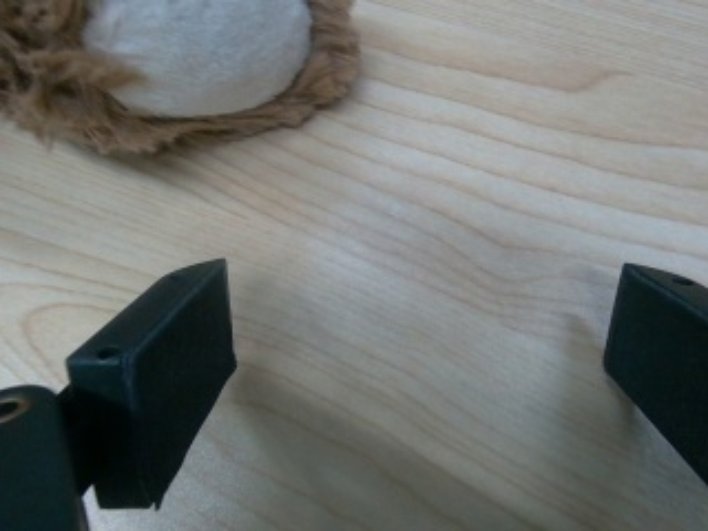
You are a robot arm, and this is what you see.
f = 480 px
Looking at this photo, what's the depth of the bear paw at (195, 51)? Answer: Approximately 9.5cm.
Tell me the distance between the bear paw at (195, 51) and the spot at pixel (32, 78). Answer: Looks like 3.1cm.
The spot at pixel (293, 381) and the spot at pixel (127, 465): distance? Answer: Straight line: 4.4cm.
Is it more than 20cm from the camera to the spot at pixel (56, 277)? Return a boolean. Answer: false
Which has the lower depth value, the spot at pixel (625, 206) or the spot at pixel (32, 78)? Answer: Should be the spot at pixel (32, 78).
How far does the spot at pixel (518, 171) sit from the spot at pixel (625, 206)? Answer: Roughly 2.7cm.
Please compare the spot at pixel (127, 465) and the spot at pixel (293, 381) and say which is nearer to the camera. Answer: The spot at pixel (127, 465) is nearer the lens.
